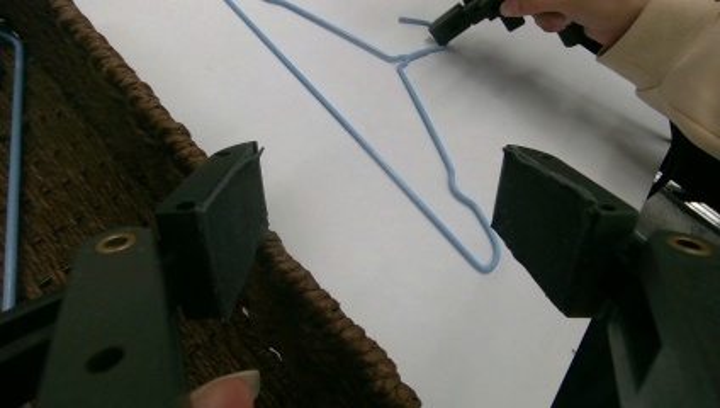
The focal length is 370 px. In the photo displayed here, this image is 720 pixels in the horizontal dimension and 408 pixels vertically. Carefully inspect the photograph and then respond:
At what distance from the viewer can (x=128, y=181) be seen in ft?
0.755

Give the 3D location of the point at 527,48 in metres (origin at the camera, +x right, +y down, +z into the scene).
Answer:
(0.209, -0.195, 0.459)

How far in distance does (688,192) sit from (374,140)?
156.4 centimetres

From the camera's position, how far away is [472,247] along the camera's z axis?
0.921ft

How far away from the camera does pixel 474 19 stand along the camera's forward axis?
36.7 cm

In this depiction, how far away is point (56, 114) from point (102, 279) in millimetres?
244

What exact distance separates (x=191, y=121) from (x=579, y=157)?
364 mm

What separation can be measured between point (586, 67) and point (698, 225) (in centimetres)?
127.8

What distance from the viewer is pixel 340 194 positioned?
0.273 metres

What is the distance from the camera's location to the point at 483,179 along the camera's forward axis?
0.321 metres

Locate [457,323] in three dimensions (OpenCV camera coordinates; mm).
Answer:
(65, 80, 246)

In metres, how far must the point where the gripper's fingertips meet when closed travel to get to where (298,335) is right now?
0.063

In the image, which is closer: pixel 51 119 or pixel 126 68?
pixel 126 68

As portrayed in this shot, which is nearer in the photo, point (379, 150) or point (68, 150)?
point (68, 150)

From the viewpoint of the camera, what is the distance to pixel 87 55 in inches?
5.48

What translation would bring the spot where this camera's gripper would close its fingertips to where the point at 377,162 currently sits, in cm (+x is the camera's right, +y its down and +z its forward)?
(1.0, -2.9, 19.1)

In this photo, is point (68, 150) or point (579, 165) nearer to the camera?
point (68, 150)

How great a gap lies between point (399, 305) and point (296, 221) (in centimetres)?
8.9

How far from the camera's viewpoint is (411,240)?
26.9 centimetres

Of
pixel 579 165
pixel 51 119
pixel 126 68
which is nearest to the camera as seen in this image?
pixel 126 68

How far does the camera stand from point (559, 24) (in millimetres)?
357

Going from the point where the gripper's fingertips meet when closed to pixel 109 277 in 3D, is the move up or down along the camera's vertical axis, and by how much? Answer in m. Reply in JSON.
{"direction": "down", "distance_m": 0.018}

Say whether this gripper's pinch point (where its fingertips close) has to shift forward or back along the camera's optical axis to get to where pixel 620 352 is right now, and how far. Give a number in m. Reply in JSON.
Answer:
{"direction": "back", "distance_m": 0.036}

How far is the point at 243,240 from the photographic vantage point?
0.094m

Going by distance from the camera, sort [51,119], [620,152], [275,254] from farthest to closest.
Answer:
1. [620,152]
2. [51,119]
3. [275,254]

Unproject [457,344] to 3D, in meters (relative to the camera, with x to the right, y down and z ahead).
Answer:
(0.063, 0.091, 0.238)

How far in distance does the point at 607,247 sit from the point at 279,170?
0.224 m
